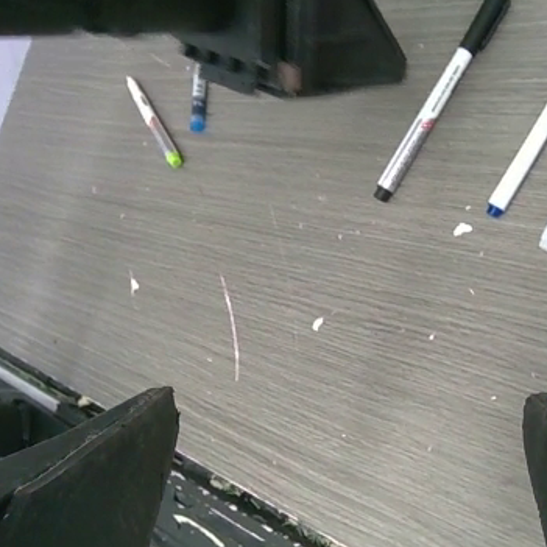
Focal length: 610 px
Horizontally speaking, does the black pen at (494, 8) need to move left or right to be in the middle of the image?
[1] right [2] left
[2]

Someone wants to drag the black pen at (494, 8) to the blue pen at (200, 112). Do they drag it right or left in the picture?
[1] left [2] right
[1]

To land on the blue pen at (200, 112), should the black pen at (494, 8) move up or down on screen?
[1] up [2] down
[2]

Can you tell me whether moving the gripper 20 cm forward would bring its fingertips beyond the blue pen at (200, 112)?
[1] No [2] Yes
[1]

